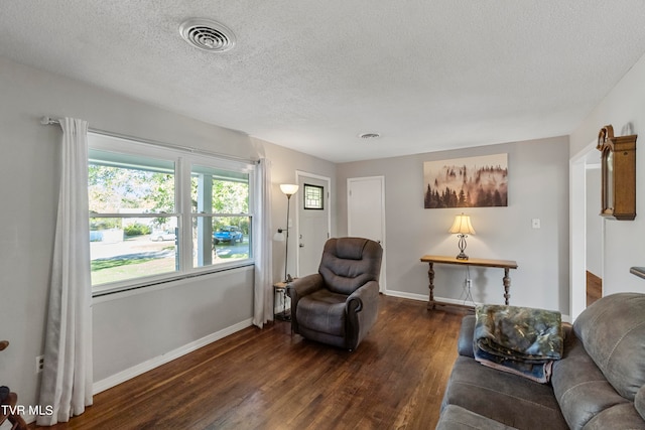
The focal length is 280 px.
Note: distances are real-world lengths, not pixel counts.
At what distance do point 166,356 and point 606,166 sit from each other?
154 inches

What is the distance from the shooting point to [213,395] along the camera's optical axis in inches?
82.8

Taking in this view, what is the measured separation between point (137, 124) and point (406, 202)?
366cm

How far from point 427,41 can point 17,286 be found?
2899 mm

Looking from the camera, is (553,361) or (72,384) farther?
(72,384)

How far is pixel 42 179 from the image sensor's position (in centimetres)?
189

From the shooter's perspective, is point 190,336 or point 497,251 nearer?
point 190,336

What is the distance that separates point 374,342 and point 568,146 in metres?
3.34

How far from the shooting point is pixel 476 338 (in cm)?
166

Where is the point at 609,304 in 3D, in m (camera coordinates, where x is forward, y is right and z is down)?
(1.40, 1.42, 0.45)

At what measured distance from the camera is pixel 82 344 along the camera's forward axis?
1.96 m

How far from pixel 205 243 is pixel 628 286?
350 centimetres

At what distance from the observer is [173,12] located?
4.38ft

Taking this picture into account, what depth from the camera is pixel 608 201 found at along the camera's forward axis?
6.71 ft

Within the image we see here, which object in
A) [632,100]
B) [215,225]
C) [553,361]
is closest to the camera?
[553,361]

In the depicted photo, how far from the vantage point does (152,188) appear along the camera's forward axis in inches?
102

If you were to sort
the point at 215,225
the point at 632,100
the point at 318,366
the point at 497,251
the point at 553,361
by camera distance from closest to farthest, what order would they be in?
the point at 553,361 < the point at 632,100 < the point at 318,366 < the point at 215,225 < the point at 497,251

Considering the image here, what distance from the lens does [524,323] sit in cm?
164

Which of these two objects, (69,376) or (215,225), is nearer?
(69,376)

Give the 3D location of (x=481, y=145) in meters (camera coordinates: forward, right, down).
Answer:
(3.91, 2.21, -0.97)

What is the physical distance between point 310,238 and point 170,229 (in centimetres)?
222

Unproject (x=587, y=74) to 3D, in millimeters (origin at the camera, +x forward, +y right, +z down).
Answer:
(1918, 1803, -962)

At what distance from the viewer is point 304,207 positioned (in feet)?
14.4
